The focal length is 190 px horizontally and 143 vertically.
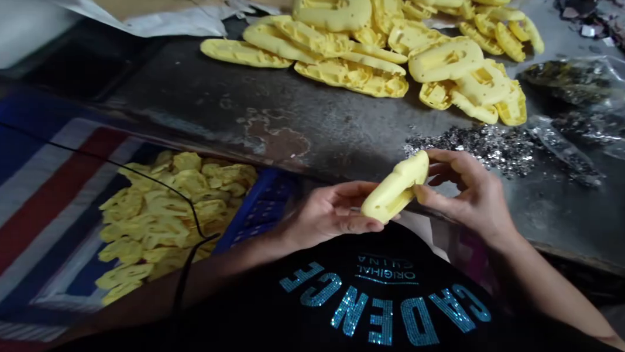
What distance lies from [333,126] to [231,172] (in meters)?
0.599

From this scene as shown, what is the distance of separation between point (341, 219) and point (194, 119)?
11.09 inches

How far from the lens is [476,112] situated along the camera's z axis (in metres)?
0.261

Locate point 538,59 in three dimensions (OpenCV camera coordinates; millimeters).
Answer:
(522, -373, 309)

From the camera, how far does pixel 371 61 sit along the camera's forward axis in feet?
0.894

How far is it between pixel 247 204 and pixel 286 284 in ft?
1.385

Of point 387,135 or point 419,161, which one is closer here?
point 419,161

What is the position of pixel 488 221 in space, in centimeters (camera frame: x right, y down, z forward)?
(16.7, 6.0, 14.1)

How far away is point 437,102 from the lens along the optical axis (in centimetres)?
27.7

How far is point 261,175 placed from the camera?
558mm

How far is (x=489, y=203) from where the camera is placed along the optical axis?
0.138 metres

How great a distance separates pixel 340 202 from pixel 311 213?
0.039m

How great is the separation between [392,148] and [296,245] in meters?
0.225

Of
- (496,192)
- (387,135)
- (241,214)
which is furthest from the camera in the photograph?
(241,214)

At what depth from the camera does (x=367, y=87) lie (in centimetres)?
31.2

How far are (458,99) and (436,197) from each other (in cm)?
25.7

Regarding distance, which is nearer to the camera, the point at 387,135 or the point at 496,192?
the point at 496,192

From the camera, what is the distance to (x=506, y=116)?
0.268m

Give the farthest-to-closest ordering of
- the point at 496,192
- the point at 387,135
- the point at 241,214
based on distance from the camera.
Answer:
the point at 241,214, the point at 387,135, the point at 496,192

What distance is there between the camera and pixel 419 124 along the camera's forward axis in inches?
11.51

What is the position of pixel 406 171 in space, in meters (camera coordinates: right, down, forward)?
(0.089, -0.006, 0.166)

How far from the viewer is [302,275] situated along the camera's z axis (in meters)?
0.184
